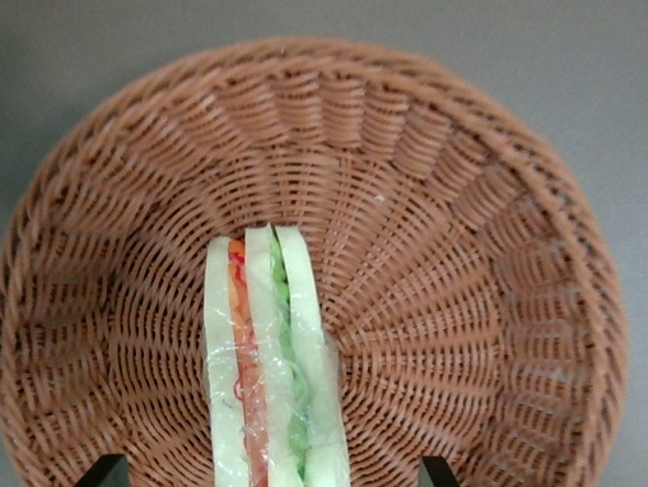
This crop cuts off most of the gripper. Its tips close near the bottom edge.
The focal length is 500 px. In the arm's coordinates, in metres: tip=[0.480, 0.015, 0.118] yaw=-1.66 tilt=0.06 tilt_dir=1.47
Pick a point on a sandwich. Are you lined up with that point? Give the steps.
Sandwich: pixel (275, 413)
Going straight down, the gripper lands at: (282, 442)
Gap right in the image ≈ -0.004 m
Gap up in the image ≈ 0.008 m
Image right, in the arm's axes = (cos(yaw), sin(yaw)) = (cos(-1.66), sin(-1.66)) = (-0.089, -0.996)
Image up, in the arm's axes = (-sin(yaw), cos(yaw)) = (0.996, -0.089)
Move = gap right × image right + gap up × image up = -0.004 × (-0.089, -0.996) + 0.008 × (0.996, -0.089) = (0.008, 0.003) m
Target = tip + move = (0.480, 0.015) + (0.008, 0.003) = (0.488, 0.018) m
Distance to move = √(0.008² + 0.003²) = 0.009 m
Lined up (within 0.02 m)? 0.009 < 0.02, so yes
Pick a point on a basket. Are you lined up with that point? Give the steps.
Basket: pixel (464, 209)
Going straight down, the gripper lands at: (282, 442)
Gap right in the image ≈ 0.082 m
Gap up in the image ≈ 0.084 m
Image right, in the arm's axes = (cos(yaw), sin(yaw)) = (cos(-1.66), sin(-1.66)) = (-0.089, -0.996)
Image up, in the arm's axes = (-sin(yaw), cos(yaw)) = (0.996, -0.089)
Move = gap right × image right + gap up × image up = 0.082 × (-0.089, -0.996) + 0.084 × (0.996, -0.089) = (0.076, -0.089) m
Target = tip + move = (0.480, 0.015) + (0.076, -0.089) = (0.556, -0.074) m
Distance to move = √(0.076² + (-0.089)²) = 0.117 m
Lined up (within 0.02 m)? 0.117 ≥ 0.02, so no
